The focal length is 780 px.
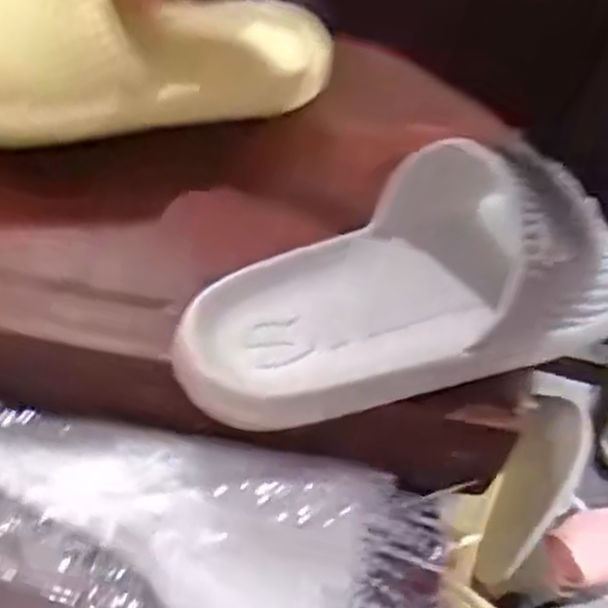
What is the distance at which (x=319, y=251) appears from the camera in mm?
405

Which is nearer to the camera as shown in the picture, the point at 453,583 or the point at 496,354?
the point at 496,354

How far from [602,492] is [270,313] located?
3.768 feet

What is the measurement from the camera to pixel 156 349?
1.257 ft

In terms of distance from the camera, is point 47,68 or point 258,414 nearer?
point 258,414

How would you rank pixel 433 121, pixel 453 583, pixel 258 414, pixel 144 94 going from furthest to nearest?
pixel 453 583 → pixel 433 121 → pixel 144 94 → pixel 258 414

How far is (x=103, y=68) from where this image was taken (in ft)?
1.374

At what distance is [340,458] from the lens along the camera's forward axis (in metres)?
0.403

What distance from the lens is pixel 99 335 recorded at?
0.386 meters

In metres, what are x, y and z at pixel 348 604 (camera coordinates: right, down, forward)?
(0.021, 0.144, 0.363)

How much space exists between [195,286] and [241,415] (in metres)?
0.129

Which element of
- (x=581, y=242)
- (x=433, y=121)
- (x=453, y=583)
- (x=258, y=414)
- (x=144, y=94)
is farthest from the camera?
(x=453, y=583)

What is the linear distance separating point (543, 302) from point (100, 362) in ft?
0.709

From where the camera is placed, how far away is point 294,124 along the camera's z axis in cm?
49.9

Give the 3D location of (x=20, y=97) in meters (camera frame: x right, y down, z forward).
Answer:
(-0.148, -0.106, 0.409)

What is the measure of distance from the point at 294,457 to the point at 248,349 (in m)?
0.066

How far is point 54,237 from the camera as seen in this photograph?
0.432m

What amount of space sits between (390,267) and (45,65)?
0.662ft

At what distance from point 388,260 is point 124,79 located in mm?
172

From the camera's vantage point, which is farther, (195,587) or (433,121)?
(433,121)

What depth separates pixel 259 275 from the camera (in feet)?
1.278

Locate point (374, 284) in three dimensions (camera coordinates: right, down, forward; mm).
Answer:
(34, -8, 406)

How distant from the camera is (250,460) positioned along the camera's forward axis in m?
0.393
